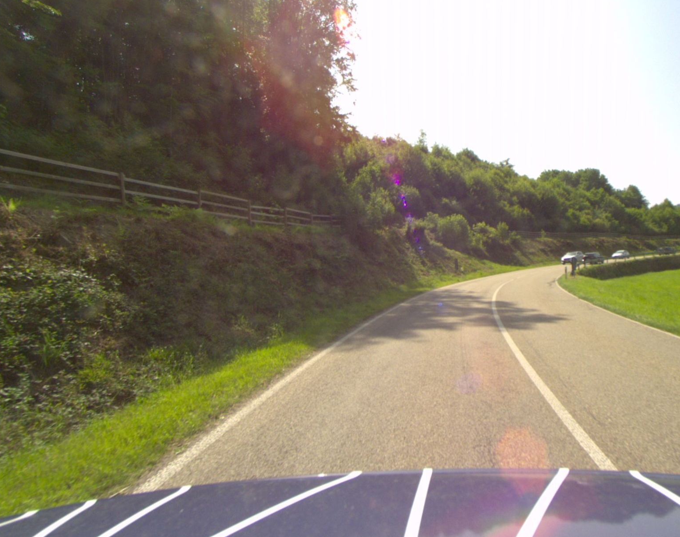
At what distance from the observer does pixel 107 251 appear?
936 cm

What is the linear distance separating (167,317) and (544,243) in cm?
6185

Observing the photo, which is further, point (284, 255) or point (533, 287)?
point (533, 287)

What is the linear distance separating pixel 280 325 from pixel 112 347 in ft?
14.5

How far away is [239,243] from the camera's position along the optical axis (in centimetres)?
1438

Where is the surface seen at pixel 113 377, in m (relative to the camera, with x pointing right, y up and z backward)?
(-3.32, -1.66, -7.11)

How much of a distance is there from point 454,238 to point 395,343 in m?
36.8

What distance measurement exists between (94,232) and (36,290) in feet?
9.10

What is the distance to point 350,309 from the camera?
1439 cm

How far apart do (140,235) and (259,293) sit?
3.13 metres

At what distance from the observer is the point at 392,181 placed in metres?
51.7

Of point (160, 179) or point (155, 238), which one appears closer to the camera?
point (155, 238)

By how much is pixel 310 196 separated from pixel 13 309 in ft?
91.6

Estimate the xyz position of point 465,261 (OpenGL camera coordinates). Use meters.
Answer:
(11.96, 0.67, -36.16)

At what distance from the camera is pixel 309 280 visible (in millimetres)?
15281

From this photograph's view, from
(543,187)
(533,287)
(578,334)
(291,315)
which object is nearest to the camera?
(578,334)

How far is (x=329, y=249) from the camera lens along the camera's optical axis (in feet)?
66.5

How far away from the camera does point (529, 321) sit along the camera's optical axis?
986 centimetres

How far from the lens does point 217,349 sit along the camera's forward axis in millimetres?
8878

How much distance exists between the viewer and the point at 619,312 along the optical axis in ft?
34.0

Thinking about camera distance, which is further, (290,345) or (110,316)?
(290,345)

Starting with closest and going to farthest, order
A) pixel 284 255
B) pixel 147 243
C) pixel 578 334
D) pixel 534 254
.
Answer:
pixel 578 334 < pixel 147 243 < pixel 284 255 < pixel 534 254

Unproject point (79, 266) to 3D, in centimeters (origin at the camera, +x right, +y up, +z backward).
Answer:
(-457, 3, -864)
